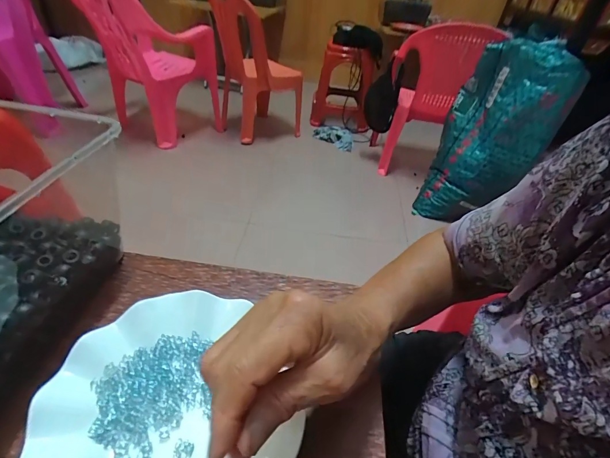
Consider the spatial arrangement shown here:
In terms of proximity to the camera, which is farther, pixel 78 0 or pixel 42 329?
pixel 78 0

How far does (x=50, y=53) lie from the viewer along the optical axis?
1935 millimetres

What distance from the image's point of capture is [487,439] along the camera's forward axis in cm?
23.3

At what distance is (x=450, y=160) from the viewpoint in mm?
1308

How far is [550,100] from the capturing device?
1081 mm

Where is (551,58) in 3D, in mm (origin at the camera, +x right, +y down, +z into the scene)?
(742, -514, 1028)

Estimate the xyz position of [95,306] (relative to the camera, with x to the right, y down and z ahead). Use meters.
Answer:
(-0.195, 0.073, 0.318)

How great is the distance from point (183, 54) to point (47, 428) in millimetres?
1938

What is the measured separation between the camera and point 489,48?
1149mm

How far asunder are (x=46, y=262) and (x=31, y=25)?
2.060 m

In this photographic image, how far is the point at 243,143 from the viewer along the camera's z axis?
1.800 m

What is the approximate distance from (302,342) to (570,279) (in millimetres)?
168

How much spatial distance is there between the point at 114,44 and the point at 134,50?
8.4 cm

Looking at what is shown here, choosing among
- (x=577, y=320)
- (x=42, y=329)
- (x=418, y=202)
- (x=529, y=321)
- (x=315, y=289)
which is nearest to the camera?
(x=577, y=320)

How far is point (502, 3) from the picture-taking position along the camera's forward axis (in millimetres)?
2103

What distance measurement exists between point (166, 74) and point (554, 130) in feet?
5.884

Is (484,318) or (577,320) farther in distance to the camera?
(484,318)

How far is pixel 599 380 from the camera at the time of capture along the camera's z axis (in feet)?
0.573

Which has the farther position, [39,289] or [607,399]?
[39,289]

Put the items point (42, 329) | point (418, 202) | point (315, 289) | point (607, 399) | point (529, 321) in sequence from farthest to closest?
point (418, 202) > point (315, 289) > point (42, 329) > point (529, 321) > point (607, 399)

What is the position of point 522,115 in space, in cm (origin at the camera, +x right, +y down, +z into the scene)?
(72.2, -37.5, 113.1)

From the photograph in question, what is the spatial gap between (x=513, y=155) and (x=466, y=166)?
0.150 metres

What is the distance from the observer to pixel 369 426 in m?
0.261
